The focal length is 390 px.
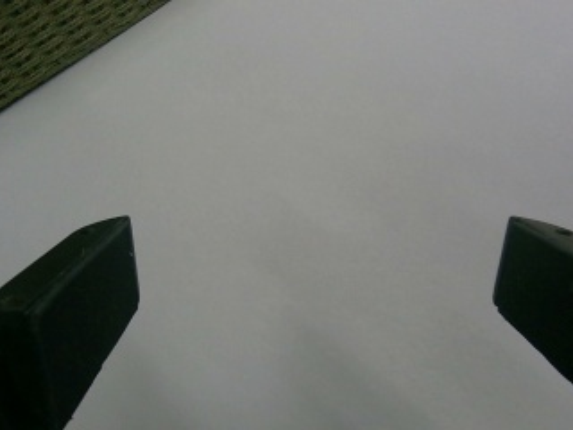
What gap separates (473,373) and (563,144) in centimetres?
14.5

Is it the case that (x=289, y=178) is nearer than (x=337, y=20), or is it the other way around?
(x=289, y=178)

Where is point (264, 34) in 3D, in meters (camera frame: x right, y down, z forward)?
(-0.020, -0.157, 0.337)

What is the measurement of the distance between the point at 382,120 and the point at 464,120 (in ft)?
0.167

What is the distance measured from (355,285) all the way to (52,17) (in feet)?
1.155

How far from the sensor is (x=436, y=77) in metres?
0.273

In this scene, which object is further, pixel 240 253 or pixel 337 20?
pixel 337 20

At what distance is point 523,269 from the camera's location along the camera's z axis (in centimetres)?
8.6

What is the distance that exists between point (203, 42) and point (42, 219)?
0.203 m

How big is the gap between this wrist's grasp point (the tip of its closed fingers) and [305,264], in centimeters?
10.6

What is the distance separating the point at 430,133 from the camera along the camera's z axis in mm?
248

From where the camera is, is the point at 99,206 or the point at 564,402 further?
the point at 99,206

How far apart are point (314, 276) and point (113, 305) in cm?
14.3

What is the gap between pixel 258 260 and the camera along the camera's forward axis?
0.734 feet

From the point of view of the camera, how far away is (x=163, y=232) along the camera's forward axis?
248 millimetres

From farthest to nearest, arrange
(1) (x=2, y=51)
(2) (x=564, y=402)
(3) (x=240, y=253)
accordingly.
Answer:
(1) (x=2, y=51) → (3) (x=240, y=253) → (2) (x=564, y=402)

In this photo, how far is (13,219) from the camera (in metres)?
0.277

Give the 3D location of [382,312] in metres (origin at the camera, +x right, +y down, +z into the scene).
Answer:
(0.048, 0.049, 0.195)

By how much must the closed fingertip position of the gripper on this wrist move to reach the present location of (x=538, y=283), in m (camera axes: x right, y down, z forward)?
(0.046, 0.006, -0.030)

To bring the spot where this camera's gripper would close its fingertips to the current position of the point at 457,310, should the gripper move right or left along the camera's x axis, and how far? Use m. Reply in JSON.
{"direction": "right", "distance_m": 0.076}

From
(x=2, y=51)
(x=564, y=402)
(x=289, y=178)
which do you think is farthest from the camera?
(x=2, y=51)

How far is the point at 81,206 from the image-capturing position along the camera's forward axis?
272 millimetres

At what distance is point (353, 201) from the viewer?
0.233 meters

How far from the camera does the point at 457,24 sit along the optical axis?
0.978ft

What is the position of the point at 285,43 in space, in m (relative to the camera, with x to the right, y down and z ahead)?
(-0.001, -0.144, 0.326)

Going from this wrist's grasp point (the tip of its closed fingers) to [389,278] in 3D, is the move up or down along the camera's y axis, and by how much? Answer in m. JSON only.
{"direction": "down", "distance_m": 0.025}

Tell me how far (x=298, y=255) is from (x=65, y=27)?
1.029ft
